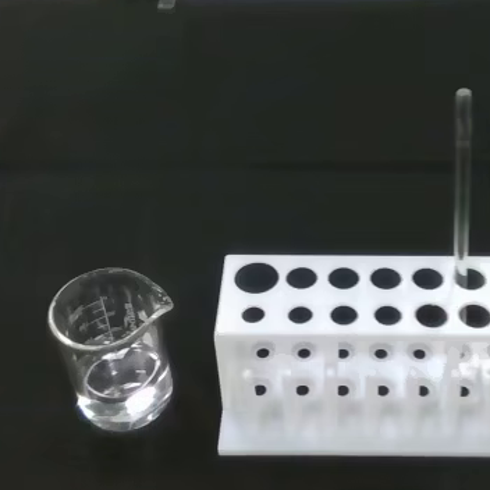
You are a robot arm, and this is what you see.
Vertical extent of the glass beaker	9.5 centimeters
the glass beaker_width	6.9 centimeters
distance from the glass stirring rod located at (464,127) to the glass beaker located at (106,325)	28.6 centimeters
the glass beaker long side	10.9 centimeters
